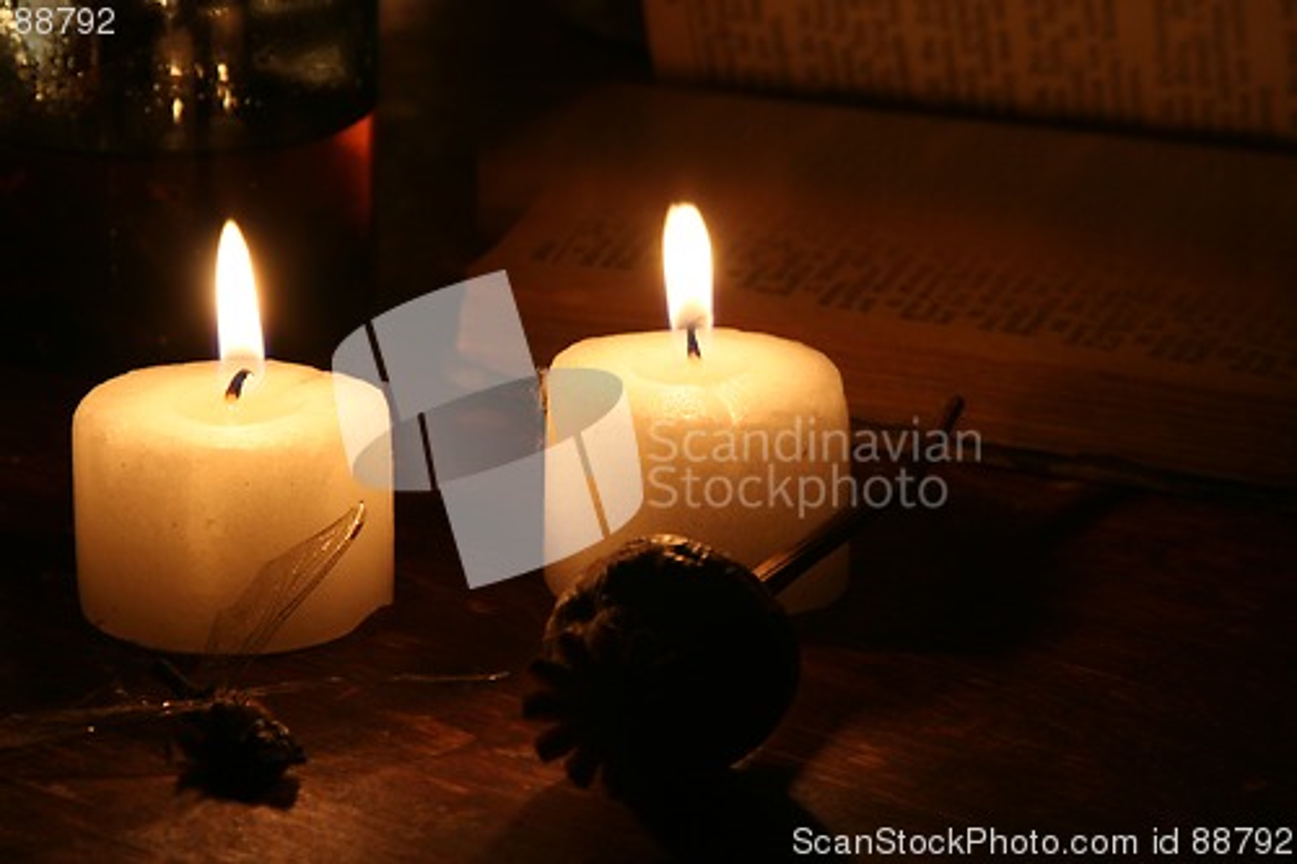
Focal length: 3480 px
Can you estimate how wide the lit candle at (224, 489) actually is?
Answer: about 4.9 centimetres
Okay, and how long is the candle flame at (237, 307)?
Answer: about 2.3 centimetres
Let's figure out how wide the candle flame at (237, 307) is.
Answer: about 0.6 centimetres
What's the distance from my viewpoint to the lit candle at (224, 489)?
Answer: about 50.4 centimetres
